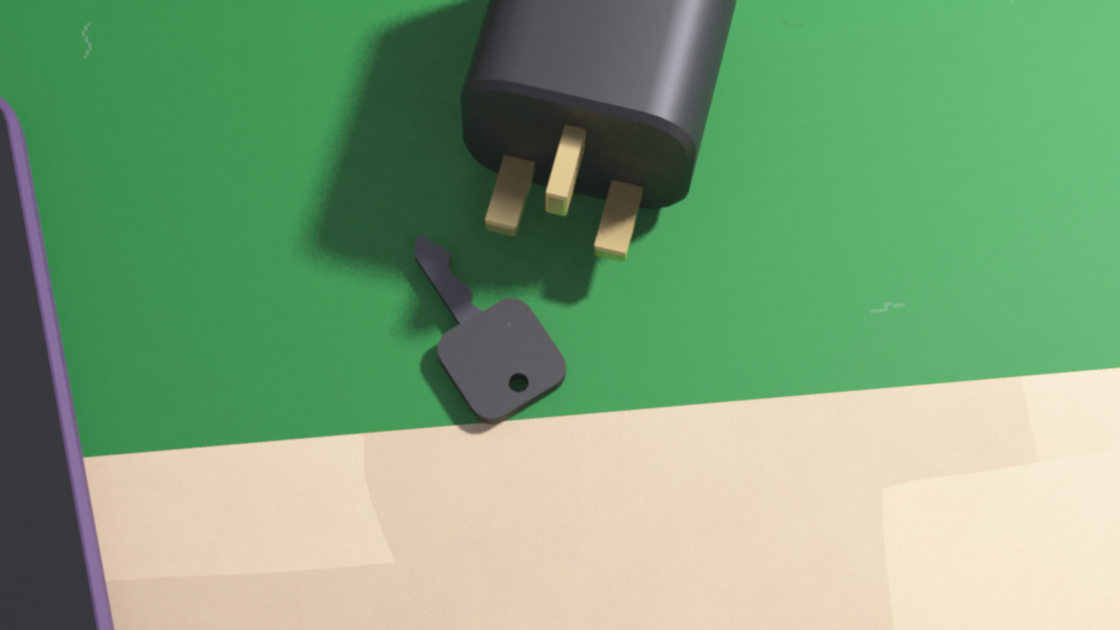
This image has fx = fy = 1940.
Prompt: Work out how far the key at (x=490, y=344) is from the camera's viewpoint. Report lengths in inches. Roughly is fine. Digits only.
Response: 15

Prompt: The spot at pixel (x=605, y=302) is how far from the camera? Report lengths in inches. Roughly is fine. Digits only.
Response: 15

Prompt: Estimate depth: the plug at (x=592, y=104). Report lengths in inches. Roughly is fine. Digits only.
Response: 14

